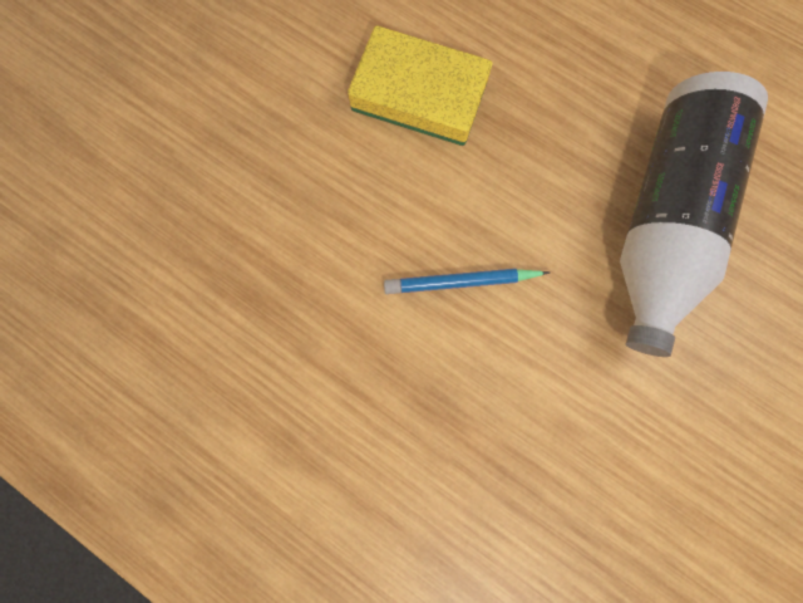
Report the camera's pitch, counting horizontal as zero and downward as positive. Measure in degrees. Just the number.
79
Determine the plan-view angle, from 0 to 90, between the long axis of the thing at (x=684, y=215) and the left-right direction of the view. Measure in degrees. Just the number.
70
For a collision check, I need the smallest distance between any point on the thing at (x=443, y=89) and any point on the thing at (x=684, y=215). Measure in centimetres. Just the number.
14.1
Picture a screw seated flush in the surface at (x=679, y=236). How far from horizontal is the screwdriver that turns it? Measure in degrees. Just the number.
67
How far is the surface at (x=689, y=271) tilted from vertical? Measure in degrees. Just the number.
63
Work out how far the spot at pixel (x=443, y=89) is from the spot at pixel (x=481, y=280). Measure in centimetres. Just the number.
15.9
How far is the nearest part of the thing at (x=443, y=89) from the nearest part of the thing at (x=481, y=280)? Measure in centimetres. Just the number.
11.2
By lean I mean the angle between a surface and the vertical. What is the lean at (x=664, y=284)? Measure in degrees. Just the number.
53
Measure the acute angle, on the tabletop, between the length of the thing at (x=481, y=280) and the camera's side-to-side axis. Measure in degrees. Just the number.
5
